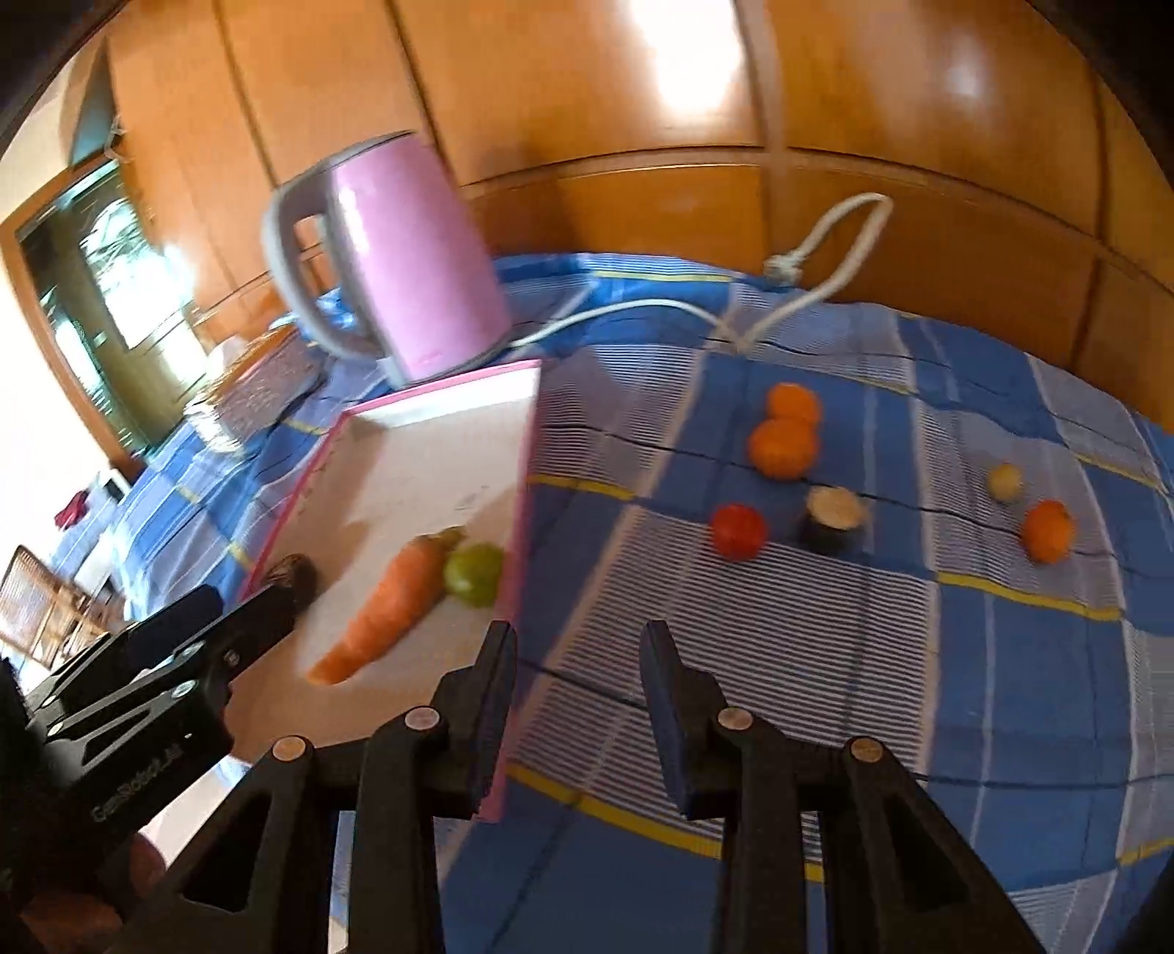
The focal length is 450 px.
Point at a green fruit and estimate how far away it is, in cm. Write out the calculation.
Position in the image: (475, 568)
Edges: (466, 602), (478, 543)
Apparent size = √((478 − 466)² + (602 − 543)²) = 60 px
True size ≈ 2.9 cm
Distance from the camera = focal length × true size ÷ apparent size = 450 × 2.9 ÷ 60 = 21.8 cm
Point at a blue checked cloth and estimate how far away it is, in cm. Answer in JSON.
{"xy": [902, 660], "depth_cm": 16.0}
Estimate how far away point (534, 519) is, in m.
0.259
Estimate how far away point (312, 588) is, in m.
0.248
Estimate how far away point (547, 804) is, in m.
0.154
